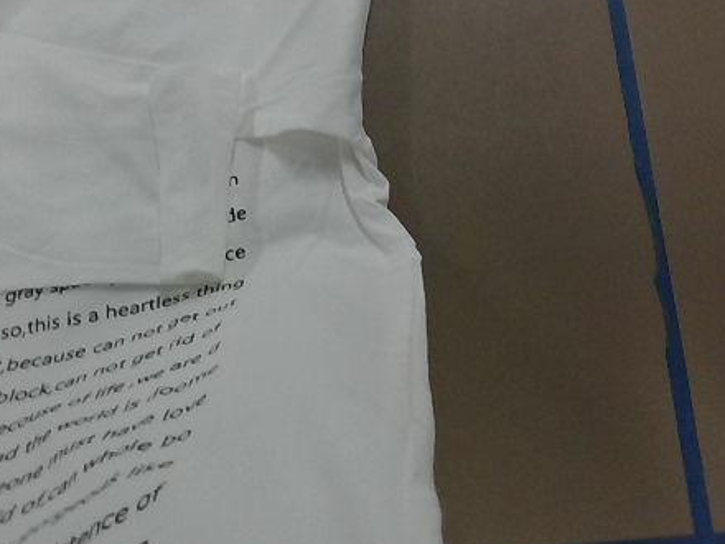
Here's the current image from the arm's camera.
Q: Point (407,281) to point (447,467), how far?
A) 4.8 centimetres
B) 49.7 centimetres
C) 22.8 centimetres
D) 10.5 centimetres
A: D) 10.5 centimetres
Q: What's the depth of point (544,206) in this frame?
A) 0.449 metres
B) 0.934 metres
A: A) 0.449 metres
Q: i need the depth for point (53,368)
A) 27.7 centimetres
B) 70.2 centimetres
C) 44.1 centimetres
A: C) 44.1 centimetres
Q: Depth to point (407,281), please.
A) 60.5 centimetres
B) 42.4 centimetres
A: B) 42.4 centimetres
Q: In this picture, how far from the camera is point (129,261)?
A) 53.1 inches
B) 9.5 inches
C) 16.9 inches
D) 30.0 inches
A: C) 16.9 inches
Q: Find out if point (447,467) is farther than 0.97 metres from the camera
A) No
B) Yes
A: A) No
